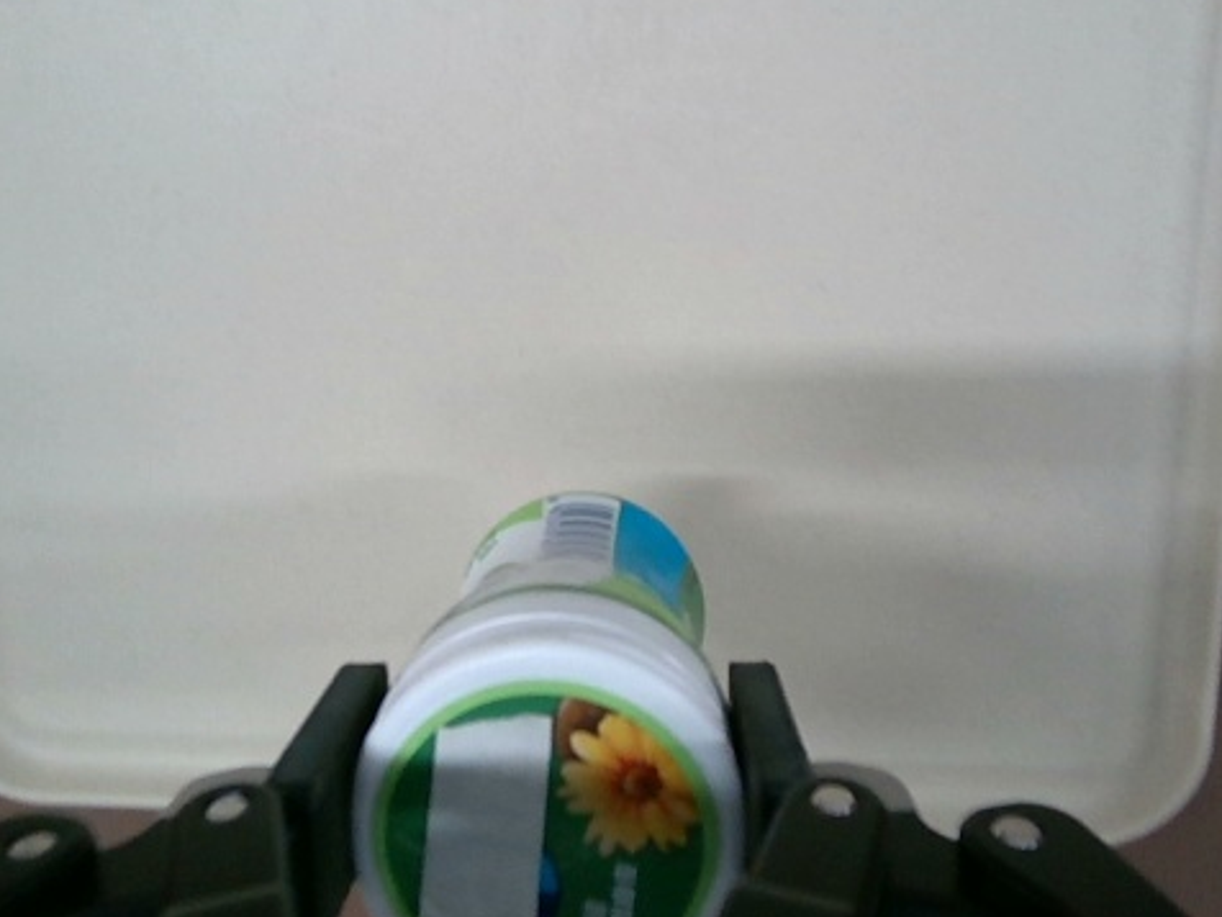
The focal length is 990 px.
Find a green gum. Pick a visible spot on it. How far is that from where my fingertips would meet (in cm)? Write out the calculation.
Where the fingertips would meet: pixel (560, 698), depth ≈ 15.5 cm
Green gum: pixel (548, 769), depth ≈ 13.0 cm
Ahead = object depth - fingertip depth = 13.0 - 15.5 = -2.5 cm
Right of the fingertips ≈ 0.0 cm
Down from the fingertips ≈ 0.1 cm
Straight-line distance = sqrt(ahead^2 + right^2 + down^2) = sqrt((-2.5)^2 + 0.0^2 + 0.1^2) = 2.5 cm
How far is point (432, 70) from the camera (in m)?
0.269
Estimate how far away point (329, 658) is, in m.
0.302
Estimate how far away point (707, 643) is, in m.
0.293
